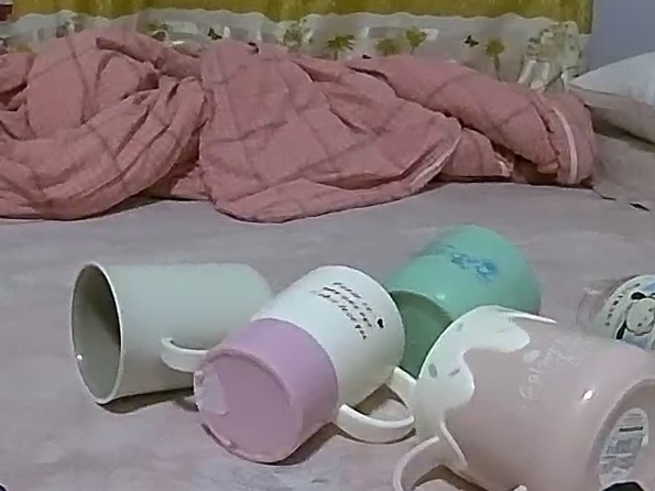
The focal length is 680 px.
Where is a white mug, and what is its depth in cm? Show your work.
Location: (150, 341)
Endpoints: (170, 264), (170, 392)
Apparent size = 392 - 264 = 128 px
Actual size ≈ 7.4 cm
Distance from the camera = focal length × actual size / apparent size = 680 × 7.4 / 128 = 39.3 cm
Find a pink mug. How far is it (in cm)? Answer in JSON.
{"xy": [541, 418], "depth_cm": 24.3}
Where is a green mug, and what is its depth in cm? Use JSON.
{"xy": [460, 284], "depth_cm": 39.2}
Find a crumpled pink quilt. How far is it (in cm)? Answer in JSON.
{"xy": [135, 135], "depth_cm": 98.2}
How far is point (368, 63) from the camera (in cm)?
121.4
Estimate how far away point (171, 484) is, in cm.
30.1
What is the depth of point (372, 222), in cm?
89.4
